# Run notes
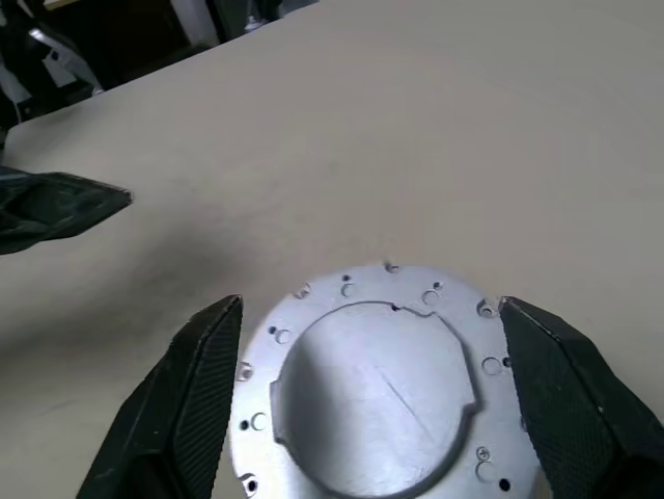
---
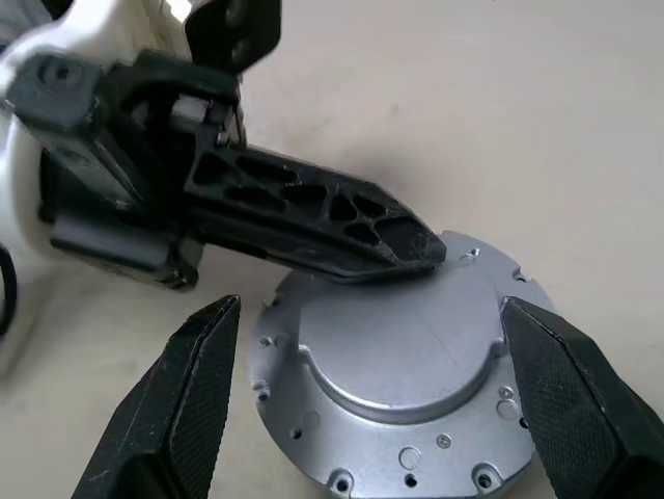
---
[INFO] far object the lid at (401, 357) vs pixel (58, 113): The lid at (401, 357).
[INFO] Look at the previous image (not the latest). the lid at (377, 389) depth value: 11 centimetres.
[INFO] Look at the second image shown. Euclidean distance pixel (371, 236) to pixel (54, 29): 9 centimetres.
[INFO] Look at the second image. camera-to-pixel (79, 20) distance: 10 centimetres.
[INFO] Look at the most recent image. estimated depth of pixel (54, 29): 10 centimetres.
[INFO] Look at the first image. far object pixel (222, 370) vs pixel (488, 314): Pixel (488, 314).
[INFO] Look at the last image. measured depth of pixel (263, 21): 12 centimetres.
